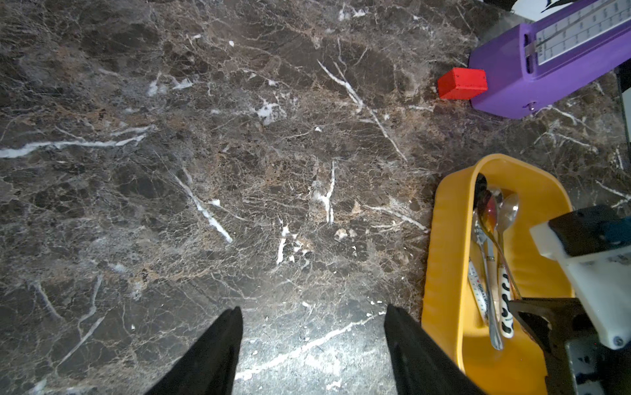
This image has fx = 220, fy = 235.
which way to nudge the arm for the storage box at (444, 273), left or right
The storage box at (444, 273)? right.
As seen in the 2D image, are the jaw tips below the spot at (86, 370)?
No.
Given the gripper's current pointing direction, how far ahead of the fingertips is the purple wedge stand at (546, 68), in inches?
I'd say 9.7 in.
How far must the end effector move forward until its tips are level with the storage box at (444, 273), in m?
Around 0.121 m to go.
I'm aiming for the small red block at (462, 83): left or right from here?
Going by the photo, right.
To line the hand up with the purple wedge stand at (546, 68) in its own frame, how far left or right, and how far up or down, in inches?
It's 11.6 in to the right and 3.6 in up in the gripper's frame.
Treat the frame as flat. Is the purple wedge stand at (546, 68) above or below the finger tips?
In the frame, the purple wedge stand at (546, 68) is above the finger tips.
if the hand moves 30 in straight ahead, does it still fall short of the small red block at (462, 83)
no
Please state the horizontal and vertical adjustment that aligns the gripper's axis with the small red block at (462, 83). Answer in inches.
The sideways and vertical offset from the gripper's axis to the small red block at (462, 83) is 8.3 in to the right and 3.0 in up.
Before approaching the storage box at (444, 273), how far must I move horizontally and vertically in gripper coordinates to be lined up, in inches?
In the tool frame, pointing the fingers straight at the storage box at (444, 273) calls for a shift of 6.0 in to the right and 4.0 in down.
